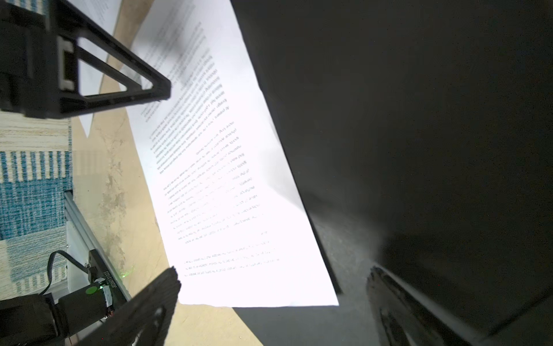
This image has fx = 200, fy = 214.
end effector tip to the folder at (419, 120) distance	10.2 centimetres
